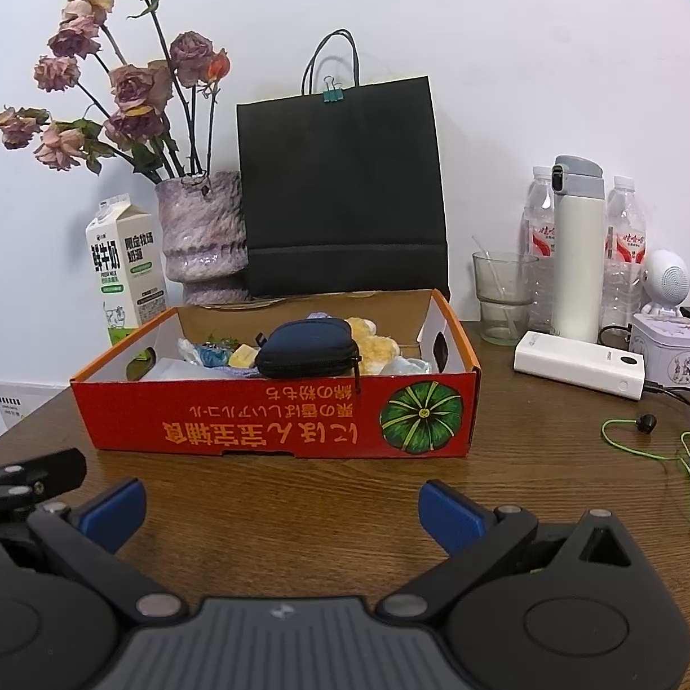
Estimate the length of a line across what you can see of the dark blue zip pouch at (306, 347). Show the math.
Real size ≈ 7.1 cm
Edge pixels: (262, 342), (360, 355)
Apparent size = √((360 - 262)² + (355 - 342)²) = 99 px
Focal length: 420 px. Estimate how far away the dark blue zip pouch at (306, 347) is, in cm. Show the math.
Distance from the camera = focal length · real size / apparent size = 420 · 7.1 / 99 = 30.1 cm
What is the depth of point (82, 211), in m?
0.715
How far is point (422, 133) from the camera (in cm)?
38.7
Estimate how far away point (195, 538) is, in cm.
25.2
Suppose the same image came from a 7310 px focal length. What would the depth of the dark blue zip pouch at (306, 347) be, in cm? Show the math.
Distance from the camera = focal length · real size / apparent size = 7310 · 7.1 / 99 = 524.3 cm
